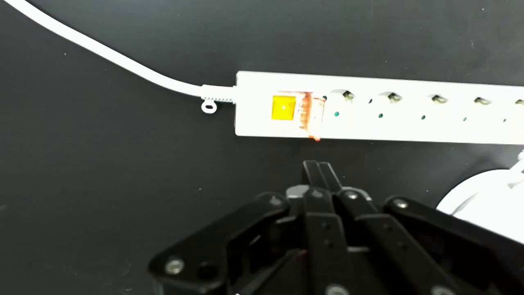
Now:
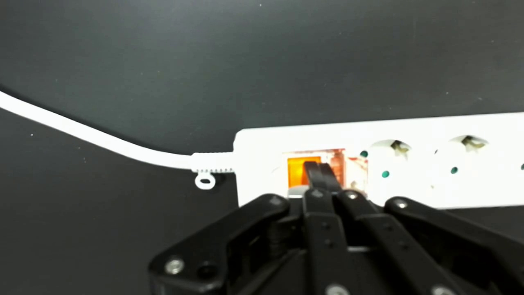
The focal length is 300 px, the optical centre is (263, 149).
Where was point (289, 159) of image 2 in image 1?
[273, 97]
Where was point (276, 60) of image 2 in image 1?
[271, 19]
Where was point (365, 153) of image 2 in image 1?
[325, 97]
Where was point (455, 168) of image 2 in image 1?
[381, 114]
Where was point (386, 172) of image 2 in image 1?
[337, 112]
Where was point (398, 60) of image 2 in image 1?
[357, 32]
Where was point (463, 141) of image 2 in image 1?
[389, 96]
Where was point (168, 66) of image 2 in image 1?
[186, 12]
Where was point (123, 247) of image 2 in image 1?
[137, 151]
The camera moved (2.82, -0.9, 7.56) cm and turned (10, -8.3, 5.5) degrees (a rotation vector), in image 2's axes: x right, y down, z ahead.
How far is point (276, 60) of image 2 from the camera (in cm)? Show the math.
Same point in image 1: (271, 19)
Lens distortion: small
Without the rotation = (271, 19) rotated by (-10, 8.3, -5.5) degrees = (304, 74)
Disparity in x = 304 - 276 = 28 px
Pixels from centre = 304 - 263 = 41 px
Depth = (focal length * move right - pixels from centre * move ahead) / disparity = (300 * 2.82 - 41 * 7.56) / 28 = (846 - 309.96) / 28 = 536.04 / 28 = 19.1 cm
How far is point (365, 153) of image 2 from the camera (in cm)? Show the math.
Same point in image 1: (325, 97)
Lens distortion: small
Without the rotation = (325, 97) rotated by (-10, 8.3, -5.5) degrees = (368, 141)
Disparity in y = 141 - 153 = -12 px
Pixels from centre = 141 - 149 = -8 px
Depth = (focal length * move down - pixels from centre * move ahead) / disparity = (300 * (-0.9) - (-8) * 7.56) / (-12) = (-270 - (-60.48)) / (-12) = -209.52 / (-12) = 17.5 cm
